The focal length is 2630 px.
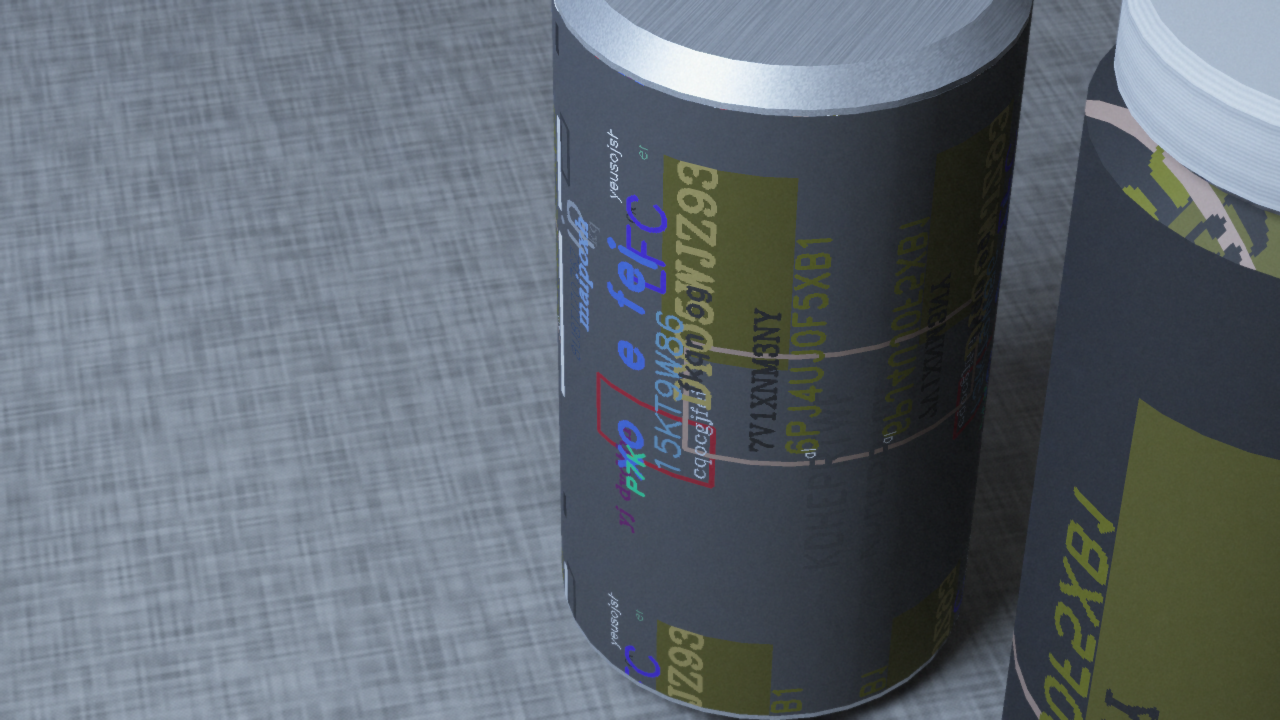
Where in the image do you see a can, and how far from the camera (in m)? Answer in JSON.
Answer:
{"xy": [776, 333], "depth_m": 0.359}

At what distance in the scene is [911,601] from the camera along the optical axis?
40.2 cm

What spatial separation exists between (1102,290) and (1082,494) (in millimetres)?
32

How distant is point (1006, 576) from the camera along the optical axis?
17.27 inches

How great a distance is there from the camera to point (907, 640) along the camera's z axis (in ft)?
1.338

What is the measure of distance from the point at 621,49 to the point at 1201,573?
0.330 feet

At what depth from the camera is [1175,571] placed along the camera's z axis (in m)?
0.336

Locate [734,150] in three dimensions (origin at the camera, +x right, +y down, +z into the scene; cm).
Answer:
(1.2, -2.7, 34.1)

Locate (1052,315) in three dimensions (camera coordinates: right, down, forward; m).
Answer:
(0.077, -0.008, 0.493)

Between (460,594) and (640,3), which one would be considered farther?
(460,594)

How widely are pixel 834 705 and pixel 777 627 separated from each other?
0.021 m

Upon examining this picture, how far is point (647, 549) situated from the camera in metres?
0.393

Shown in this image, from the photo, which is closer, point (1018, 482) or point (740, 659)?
point (740, 659)

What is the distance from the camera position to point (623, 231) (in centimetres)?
35.9

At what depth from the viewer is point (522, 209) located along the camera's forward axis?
1.697ft

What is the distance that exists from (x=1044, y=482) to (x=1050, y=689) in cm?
3.2

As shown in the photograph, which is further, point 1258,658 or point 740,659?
point 740,659

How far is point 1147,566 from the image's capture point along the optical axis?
339 millimetres
